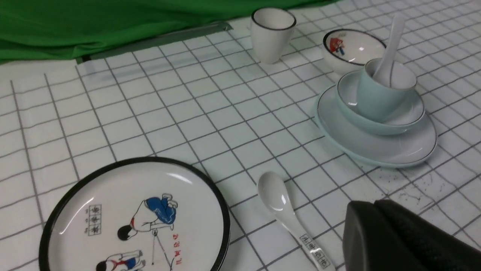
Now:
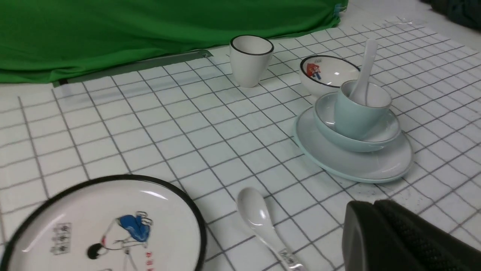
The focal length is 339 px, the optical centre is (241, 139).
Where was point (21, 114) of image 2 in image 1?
[48, 93]
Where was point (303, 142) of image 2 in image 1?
[325, 123]
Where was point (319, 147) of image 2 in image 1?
[341, 129]
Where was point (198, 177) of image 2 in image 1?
[220, 159]
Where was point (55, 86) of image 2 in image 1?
[78, 62]
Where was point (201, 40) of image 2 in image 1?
[221, 12]
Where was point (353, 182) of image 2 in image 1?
[374, 166]
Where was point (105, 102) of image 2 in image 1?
[127, 80]
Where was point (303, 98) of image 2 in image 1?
[325, 75]
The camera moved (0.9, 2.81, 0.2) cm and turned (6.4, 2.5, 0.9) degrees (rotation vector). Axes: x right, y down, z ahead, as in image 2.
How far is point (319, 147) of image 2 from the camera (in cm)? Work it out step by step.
Same point in image 1: (341, 129)
Lens distortion: small
Corrected for the turn = (341, 129) rotated by (-6.4, -2.5, -0.9) degrees = (325, 165)
Shift in y = 165 - 147 = 18 px
Pixels from centre = 165 - 139 = 26 px
Depth = (focal length · move down - pixels from centre · move ahead) / shift = (339 · 2.81 - 26 · 0.2) / 18 = (952.59 - 5.2) / 18 = 947.39 / 18 = 52.6 cm
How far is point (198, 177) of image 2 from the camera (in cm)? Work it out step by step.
Same point in image 1: (220, 159)
Lens distortion: small
Corrected for the turn = (220, 159) rotated by (-6.4, -2.5, -0.9) degrees = (205, 198)
Shift in y = 198 - 177 = 21 px
Pixels from centre = 198 - 139 = 59 px
Depth = (focal length · move down - pixels from centre · move ahead) / shift = (339 · 2.81 - 59 · 0.2) / 21 = (952.59 - 11.8) / 21 = 940.79 / 21 = 44.8 cm
